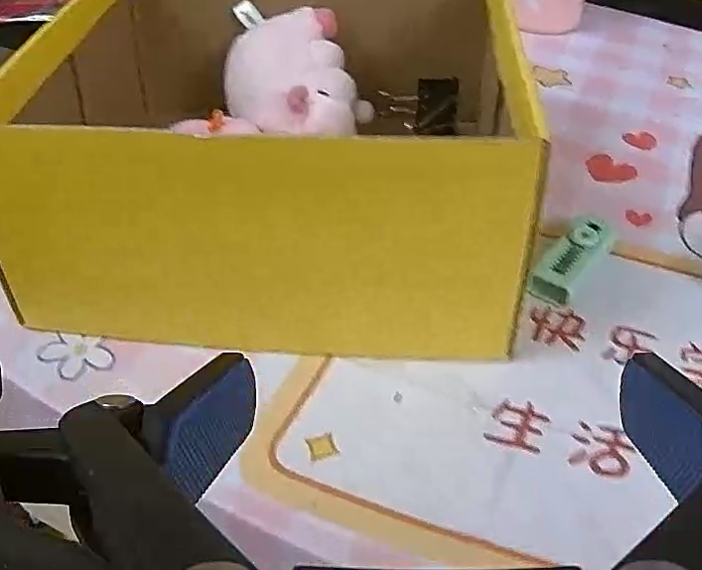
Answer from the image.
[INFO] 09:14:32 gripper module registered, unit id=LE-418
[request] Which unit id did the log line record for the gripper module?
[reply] The log line recorded the unit id LE-418.
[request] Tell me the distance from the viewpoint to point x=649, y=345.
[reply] about 35.0 cm
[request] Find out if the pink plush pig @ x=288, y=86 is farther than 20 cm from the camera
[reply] yes
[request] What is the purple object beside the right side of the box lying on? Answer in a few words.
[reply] It's green, on the patterned table cover.
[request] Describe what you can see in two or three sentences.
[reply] An open yellow box holding a pink plush toy and a black binder clip sits on a table with a pink and white patterned cover. A small green object lies to the right of the box, and red Chinese characters are printed on the cover. Two dark gripper fingers with blue pads reach in from the lower corners.
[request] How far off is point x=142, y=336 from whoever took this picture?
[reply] about 35.3 cm
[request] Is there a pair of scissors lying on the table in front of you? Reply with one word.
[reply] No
